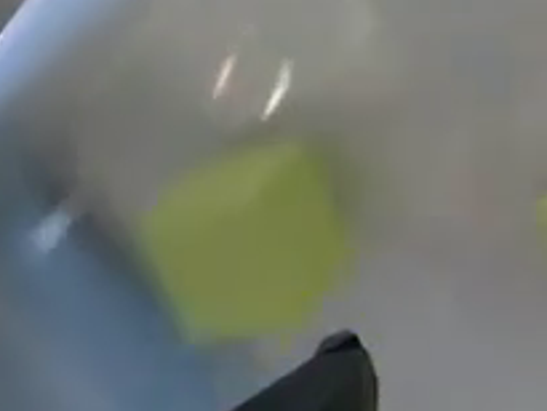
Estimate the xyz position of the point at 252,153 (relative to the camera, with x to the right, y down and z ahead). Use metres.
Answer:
(-0.004, -0.013, 0.222)

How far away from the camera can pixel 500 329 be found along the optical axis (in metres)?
0.229

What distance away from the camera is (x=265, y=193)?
211 mm

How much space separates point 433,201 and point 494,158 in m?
0.020

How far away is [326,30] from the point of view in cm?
20.3

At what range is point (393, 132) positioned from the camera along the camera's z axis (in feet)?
0.693

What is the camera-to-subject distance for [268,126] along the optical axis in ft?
0.719

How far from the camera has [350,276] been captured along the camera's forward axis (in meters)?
0.236

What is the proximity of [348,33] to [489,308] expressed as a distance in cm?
8.2

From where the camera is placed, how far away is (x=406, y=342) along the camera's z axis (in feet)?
0.795

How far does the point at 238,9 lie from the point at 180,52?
0.019m

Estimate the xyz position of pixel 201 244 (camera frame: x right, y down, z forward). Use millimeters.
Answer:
(-16, 9, 215)

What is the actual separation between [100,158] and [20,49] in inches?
1.29

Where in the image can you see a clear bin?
(49, 113)

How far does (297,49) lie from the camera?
0.208 meters
